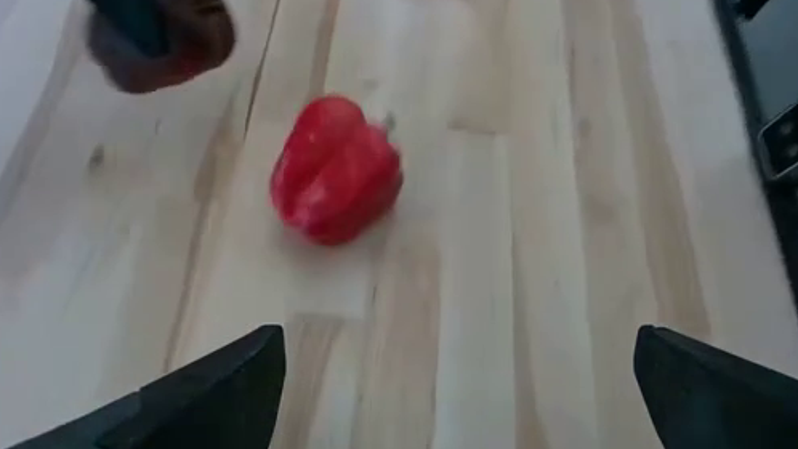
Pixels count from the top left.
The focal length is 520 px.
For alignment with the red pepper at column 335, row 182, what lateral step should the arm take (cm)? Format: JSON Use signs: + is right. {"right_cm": -5.3}
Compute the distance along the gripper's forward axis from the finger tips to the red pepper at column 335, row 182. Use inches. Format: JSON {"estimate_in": 6.8}
